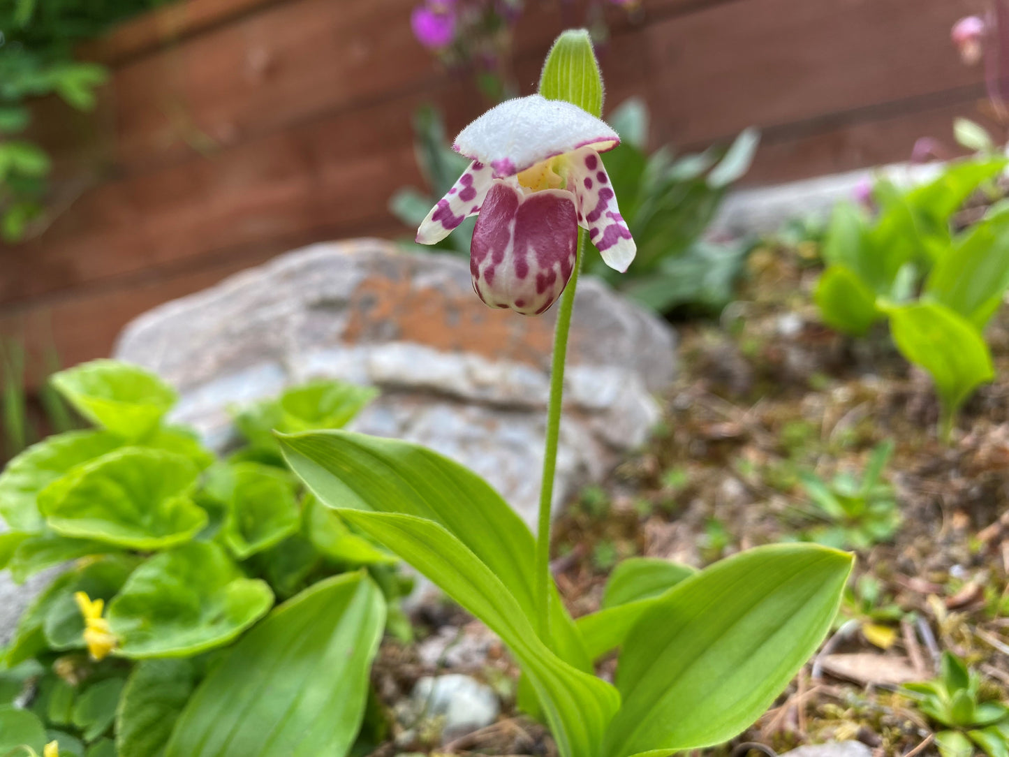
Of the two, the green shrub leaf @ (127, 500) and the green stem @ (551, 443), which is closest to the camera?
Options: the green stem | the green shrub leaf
the green stem
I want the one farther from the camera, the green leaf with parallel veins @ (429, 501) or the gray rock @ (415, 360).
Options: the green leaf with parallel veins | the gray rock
the gray rock
